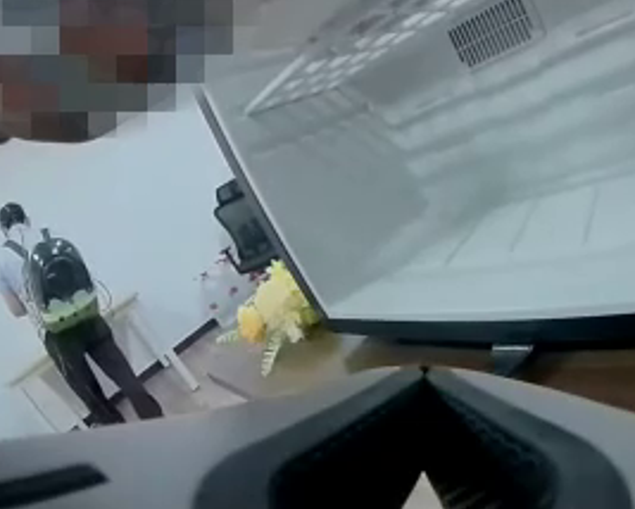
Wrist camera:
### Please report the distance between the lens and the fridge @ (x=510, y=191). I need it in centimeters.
About 36.4 cm.

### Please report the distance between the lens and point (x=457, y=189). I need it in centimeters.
About 41.9 cm.

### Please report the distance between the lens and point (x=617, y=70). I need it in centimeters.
About 21.7 cm.

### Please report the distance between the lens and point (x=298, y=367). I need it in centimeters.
About 43.1 cm.

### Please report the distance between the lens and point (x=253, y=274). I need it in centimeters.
About 355.0 cm.

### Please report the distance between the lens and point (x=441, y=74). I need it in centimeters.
About 35.7 cm.

